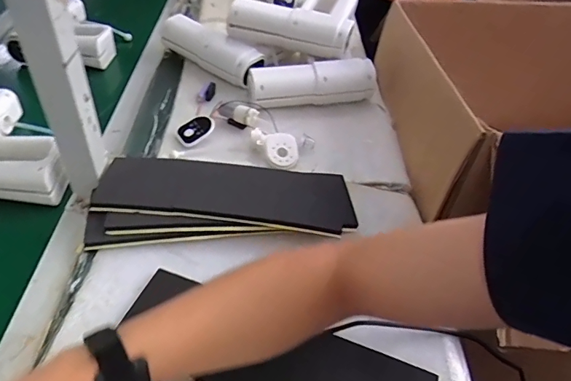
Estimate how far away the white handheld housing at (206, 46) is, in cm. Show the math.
Opposite edges: (167, 18), (261, 65)
True size: about 19.2 cm
Size in the image = sqrt((261 - 167)^2 + (65 - 18)^2) = 105 px
Focal length: about 440 px
Distance from the camera = focal length * true size / size in the image = 440 * 19.2 / 105 = 80.5 cm
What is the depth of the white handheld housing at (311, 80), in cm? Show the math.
Opposite edges: (247, 90), (376, 78)
True size: about 21.6 cm
Size in the image = sqrt((376 - 247)^2 + (90 - 78)^2) = 130 px
Distance from the camera = focal length * true size / size in the image = 440 * 21.6 / 130 = 73.1 cm
